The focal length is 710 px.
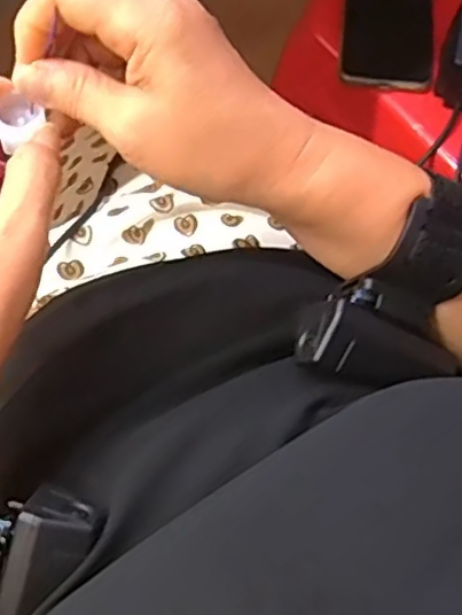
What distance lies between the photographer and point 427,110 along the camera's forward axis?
600 mm

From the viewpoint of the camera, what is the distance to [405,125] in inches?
23.87

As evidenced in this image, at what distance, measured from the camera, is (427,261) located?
0.303m

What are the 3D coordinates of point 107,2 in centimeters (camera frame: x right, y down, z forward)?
(-4.8, -11.6, 26.7)

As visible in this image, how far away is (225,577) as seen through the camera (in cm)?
23.1

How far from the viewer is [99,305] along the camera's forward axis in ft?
1.194

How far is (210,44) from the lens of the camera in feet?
0.916

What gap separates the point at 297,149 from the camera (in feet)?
0.948

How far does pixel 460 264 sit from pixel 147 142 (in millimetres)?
138

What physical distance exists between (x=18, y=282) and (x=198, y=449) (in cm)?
10.3

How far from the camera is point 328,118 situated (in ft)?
2.171

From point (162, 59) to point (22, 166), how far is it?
0.231 ft

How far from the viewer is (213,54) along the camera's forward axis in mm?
279

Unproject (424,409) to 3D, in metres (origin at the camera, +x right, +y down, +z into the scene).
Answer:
(0.070, 0.037, 0.272)

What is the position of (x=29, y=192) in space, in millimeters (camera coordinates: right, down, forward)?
(-80, -46, 273)

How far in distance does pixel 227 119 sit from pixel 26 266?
0.315 feet
